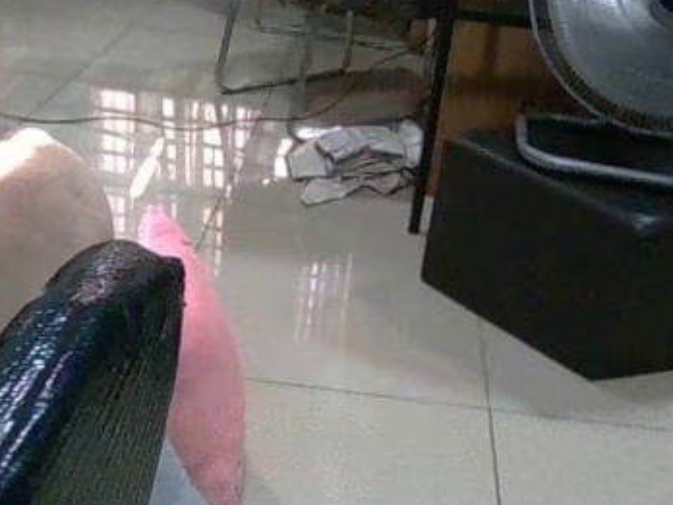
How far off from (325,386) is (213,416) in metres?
0.360

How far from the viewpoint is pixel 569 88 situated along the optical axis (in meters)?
1.211

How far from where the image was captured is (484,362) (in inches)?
51.82

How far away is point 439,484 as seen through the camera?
1.100 metres

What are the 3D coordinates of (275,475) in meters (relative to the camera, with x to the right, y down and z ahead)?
(-0.082, 0.300, 1.091)

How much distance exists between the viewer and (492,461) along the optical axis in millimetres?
1139

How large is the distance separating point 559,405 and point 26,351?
1254 millimetres

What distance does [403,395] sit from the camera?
4.070 feet

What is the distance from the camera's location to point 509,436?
3.876 ft

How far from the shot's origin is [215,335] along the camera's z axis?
0.908 meters

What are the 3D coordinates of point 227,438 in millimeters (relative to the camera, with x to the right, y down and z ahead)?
(-126, 214, 933)

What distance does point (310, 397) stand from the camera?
4.004 ft

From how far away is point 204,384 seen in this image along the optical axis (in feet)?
2.894

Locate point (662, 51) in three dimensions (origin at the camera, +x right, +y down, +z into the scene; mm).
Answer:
(490, -302, 1153)
